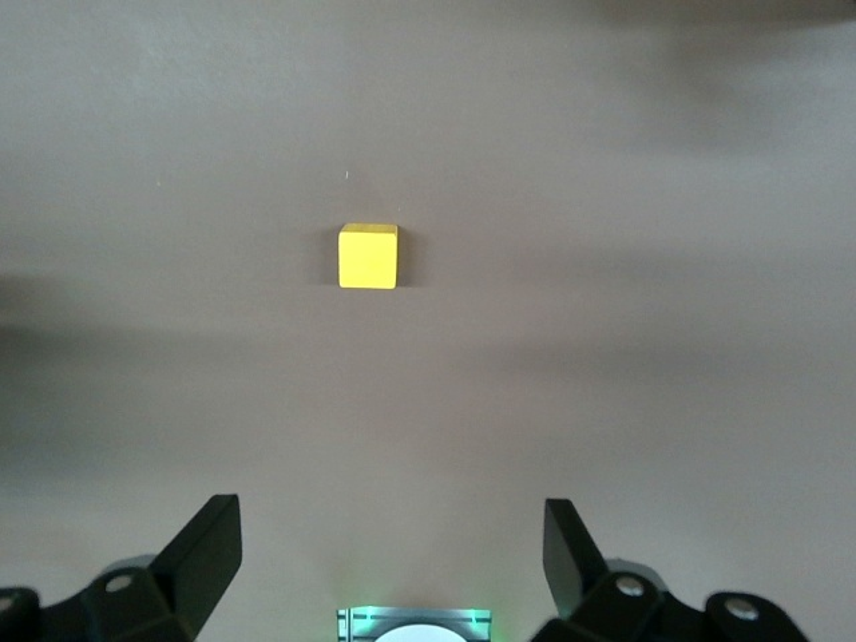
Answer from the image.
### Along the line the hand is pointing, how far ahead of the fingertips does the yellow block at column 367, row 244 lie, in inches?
Approx. 12 inches.

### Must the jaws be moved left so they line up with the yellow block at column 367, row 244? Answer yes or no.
yes

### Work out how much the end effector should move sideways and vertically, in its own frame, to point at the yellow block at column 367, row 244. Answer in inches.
Left by 2 inches / up by 4 inches.

